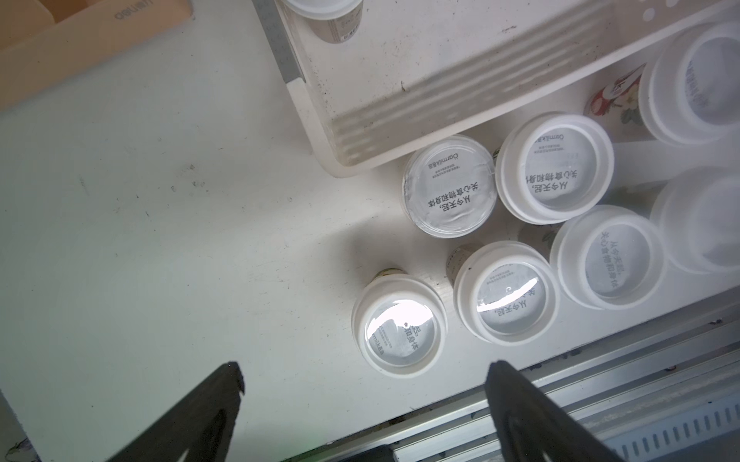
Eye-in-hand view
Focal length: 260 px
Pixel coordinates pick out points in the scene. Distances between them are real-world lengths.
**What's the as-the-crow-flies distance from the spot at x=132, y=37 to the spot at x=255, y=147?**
129 mm

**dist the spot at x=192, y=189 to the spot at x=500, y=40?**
311 mm

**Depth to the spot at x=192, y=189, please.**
249 mm

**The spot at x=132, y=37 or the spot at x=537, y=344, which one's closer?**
the spot at x=132, y=37

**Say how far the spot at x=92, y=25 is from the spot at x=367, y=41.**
215 mm

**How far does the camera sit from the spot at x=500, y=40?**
229 mm

